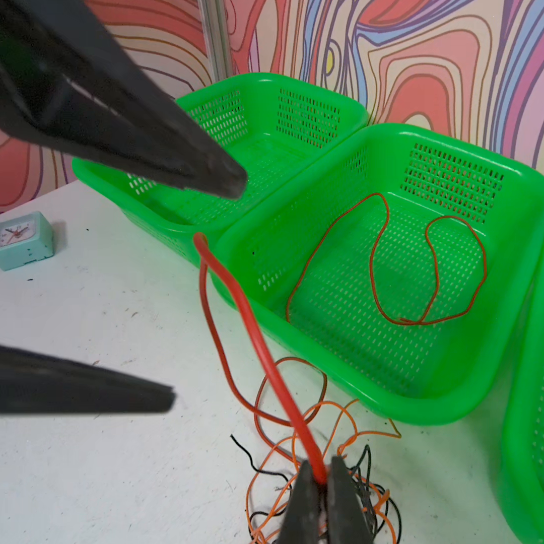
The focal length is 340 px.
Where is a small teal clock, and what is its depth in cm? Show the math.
Position in the image: (19, 241)
Edges: (12, 219), (26, 263)
Span in the image = √((26 - 12)² + (263 - 219)²) = 46 px
Real span ≈ 6.0 cm
Distance from the camera = focal length · real span / span in the image = 340 · 6.0 / 46 = 44.3 cm
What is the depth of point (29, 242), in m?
0.424
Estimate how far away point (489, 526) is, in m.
0.272
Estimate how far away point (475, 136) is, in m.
0.478
